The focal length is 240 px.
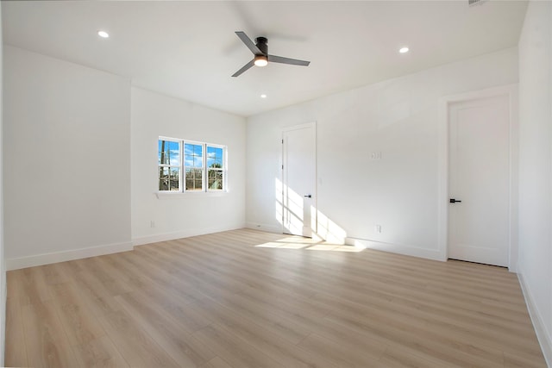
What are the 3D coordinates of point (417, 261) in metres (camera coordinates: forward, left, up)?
(3.73, -2.16, -1.19)

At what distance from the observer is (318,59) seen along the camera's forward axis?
358 cm

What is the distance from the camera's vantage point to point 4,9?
2570 millimetres

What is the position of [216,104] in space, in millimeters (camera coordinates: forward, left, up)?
(5691, 1402, 1857)

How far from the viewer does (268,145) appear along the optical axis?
623 centimetres

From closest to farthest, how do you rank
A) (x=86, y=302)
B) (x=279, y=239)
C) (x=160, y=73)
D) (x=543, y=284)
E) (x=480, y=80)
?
1. (x=543, y=284)
2. (x=86, y=302)
3. (x=480, y=80)
4. (x=160, y=73)
5. (x=279, y=239)

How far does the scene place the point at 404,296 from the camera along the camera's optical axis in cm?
258

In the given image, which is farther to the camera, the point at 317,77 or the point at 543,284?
the point at 317,77

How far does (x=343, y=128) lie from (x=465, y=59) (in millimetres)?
2054

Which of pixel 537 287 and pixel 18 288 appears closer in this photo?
pixel 537 287

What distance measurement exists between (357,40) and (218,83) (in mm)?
2502

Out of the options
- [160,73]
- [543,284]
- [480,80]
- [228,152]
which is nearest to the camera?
[543,284]

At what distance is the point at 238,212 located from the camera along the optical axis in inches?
261

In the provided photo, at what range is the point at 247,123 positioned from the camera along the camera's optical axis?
6.76 meters

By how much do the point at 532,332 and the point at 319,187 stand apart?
3636 mm

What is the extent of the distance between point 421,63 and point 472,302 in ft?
10.7

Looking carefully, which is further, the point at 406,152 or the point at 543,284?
the point at 406,152

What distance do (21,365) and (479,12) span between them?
499cm

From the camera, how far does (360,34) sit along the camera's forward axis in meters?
2.97

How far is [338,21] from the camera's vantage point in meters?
2.75

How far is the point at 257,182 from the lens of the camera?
21.4 feet

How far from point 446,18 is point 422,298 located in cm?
305

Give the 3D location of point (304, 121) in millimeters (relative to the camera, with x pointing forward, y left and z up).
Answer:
(5520, -636, 1429)
